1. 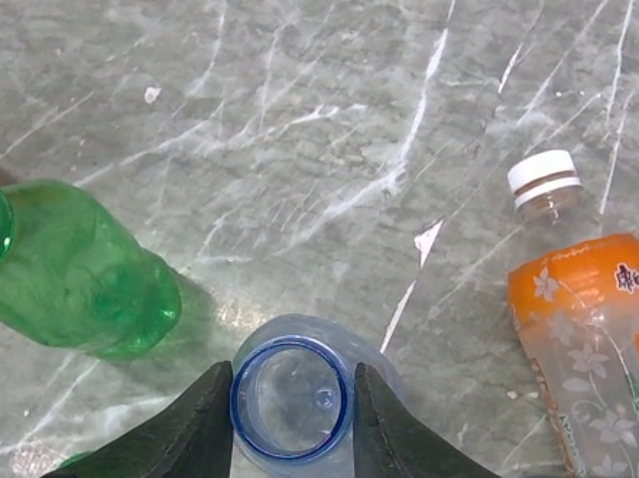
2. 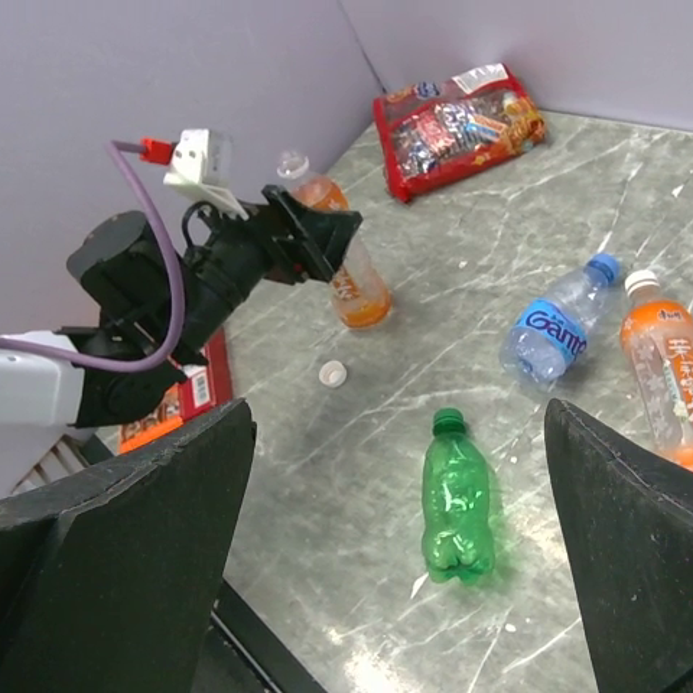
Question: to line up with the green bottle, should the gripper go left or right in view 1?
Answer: left

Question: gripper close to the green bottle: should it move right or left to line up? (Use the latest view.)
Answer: right

